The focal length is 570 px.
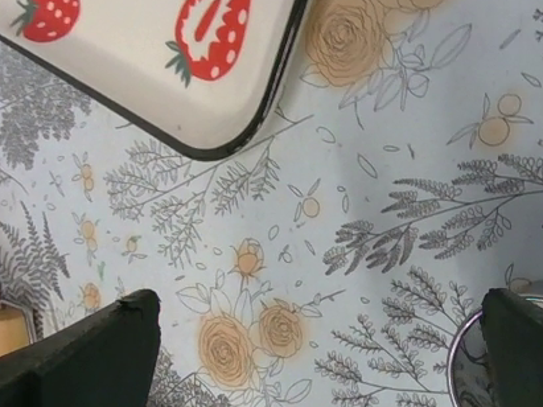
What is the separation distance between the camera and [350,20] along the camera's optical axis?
0.240 meters

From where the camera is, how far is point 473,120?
0.693 ft

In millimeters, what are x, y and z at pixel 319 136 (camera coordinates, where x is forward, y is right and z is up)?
(255, 22, 30)

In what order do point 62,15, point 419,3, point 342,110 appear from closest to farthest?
point 419,3 < point 342,110 < point 62,15

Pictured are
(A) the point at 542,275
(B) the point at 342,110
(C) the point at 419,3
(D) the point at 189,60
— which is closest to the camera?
(A) the point at 542,275

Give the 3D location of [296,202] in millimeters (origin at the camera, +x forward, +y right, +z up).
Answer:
(267, 12, 0)

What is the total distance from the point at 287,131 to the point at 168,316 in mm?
135

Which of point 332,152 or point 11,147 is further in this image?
point 11,147

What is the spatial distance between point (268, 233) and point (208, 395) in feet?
0.344

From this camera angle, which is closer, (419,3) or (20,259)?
(419,3)

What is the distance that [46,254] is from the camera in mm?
403

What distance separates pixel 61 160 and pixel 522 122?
11.36 inches

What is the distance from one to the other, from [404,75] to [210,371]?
188 mm

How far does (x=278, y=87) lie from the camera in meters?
0.248

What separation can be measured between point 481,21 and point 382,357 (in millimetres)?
143

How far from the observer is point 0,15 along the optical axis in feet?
1.269

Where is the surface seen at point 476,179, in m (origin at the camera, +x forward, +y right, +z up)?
(0.212, 0.078, 0.009)

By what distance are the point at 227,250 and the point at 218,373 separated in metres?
0.069

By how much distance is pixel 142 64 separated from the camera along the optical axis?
1.046 ft

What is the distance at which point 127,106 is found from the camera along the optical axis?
1.016ft

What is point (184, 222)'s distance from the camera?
1.033ft

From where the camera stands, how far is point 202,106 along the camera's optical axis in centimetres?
29.3
